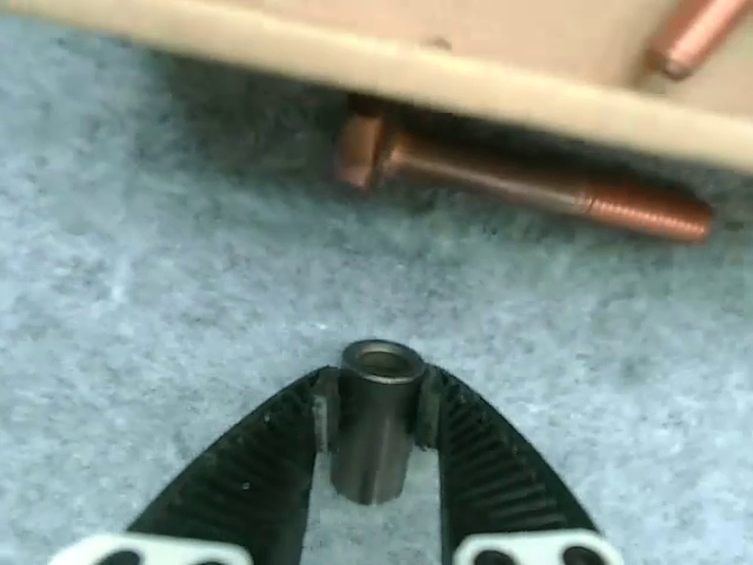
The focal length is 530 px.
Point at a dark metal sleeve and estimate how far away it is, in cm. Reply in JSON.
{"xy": [374, 416], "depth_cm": 11.0}
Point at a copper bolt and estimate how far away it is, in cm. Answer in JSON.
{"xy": [518, 186], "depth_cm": 9.7}
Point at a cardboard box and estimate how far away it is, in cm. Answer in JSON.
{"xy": [387, 73], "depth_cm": 5.0}
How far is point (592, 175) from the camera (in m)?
0.099
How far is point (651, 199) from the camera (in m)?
0.100
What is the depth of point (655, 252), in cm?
11.1
